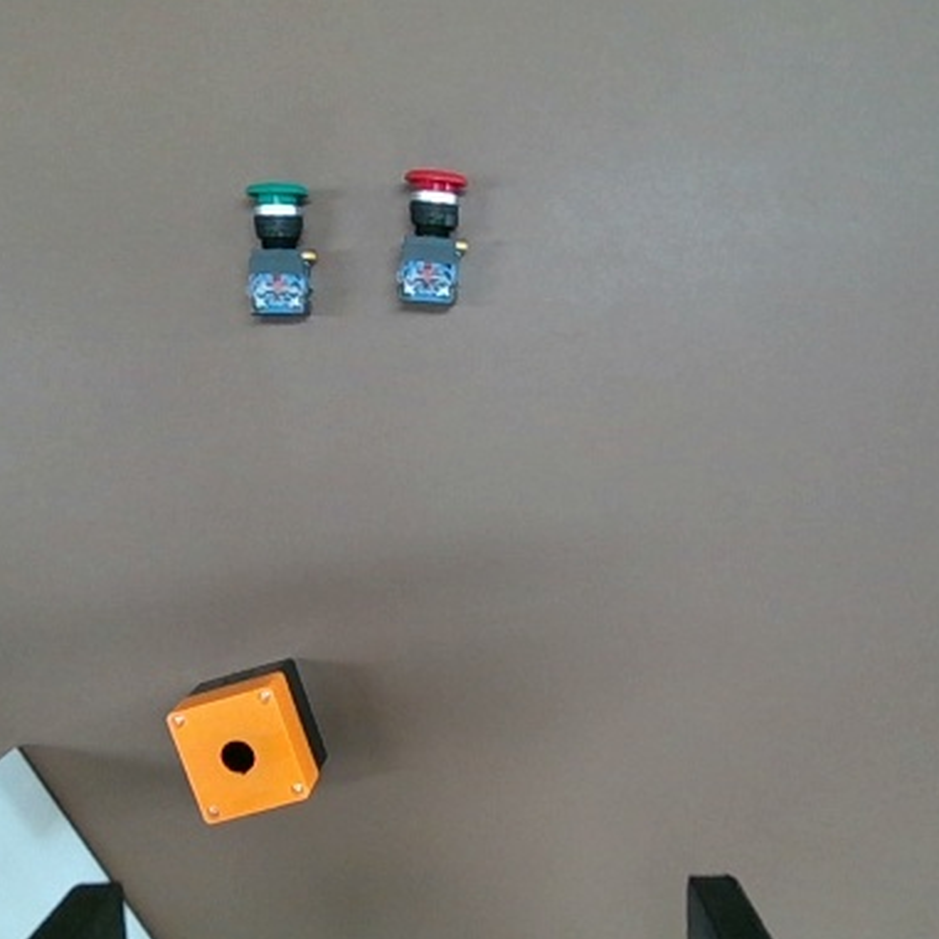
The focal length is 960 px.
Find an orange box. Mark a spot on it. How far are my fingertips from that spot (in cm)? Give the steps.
Where the fingertips would meet: pixel (409, 895), depth ~ 16.4 cm
Orange box: pixel (245, 730), depth ~ 60.0 cm
Ahead = object depth - fingertip depth = 60.0 - 16.4 = 43.6 cm
Right of the fingertips ~ -13.2 cm
Down from the fingertips ~ 5.5 cm
Total distance = sqrt(ahead**2 + right**2 + down**2) = sqrt(43.6**2 + (-13.2)**2 + 5.5**2) = 45.9 cm
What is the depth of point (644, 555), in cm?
63.0
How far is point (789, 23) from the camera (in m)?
0.565
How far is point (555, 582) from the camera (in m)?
0.637
